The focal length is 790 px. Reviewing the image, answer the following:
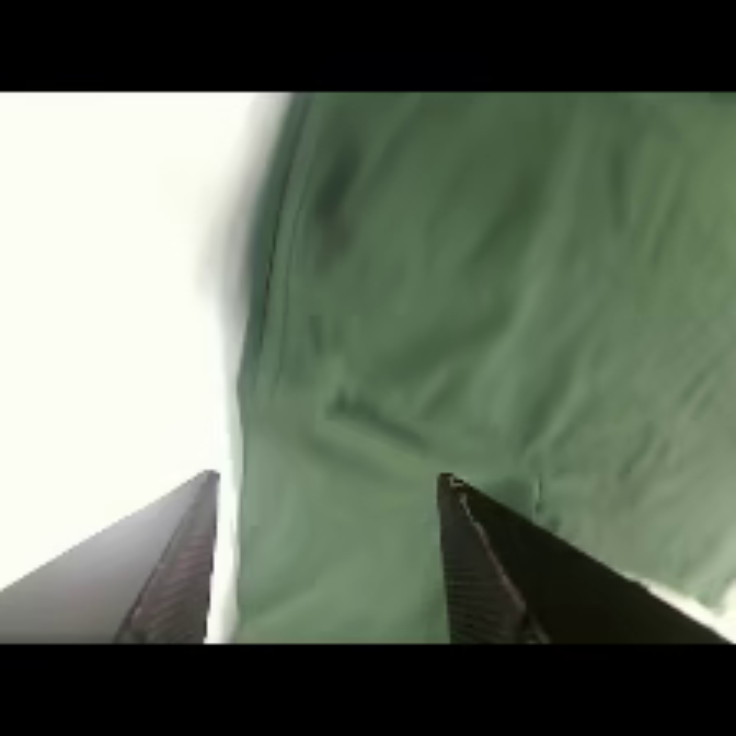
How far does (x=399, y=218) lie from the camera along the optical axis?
238mm

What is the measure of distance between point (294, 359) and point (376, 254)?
4.1cm

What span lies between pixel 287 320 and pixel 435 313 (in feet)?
0.189

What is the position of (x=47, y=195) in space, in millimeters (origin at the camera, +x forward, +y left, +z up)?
(176, 66, 41)

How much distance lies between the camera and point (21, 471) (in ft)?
0.689

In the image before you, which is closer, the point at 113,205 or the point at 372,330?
the point at 113,205

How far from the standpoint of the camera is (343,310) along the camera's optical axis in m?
0.244

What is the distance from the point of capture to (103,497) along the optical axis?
0.230m

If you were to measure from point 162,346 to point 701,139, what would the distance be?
218 millimetres

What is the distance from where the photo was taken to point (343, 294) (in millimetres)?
241

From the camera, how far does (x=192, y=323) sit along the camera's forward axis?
0.711ft

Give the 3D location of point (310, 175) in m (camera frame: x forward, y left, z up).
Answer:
(0.212, 0.009, 0.055)

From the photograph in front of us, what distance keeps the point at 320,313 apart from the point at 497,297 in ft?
0.236

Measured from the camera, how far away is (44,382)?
200 mm

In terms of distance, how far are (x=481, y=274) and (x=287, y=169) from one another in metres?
0.088

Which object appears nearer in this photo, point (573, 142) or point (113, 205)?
point (113, 205)

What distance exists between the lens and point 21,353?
0.192 m

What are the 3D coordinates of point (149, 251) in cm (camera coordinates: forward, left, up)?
(19.7, 4.8, 3.2)

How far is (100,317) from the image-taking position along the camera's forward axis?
0.654 ft

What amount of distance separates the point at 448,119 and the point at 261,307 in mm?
77
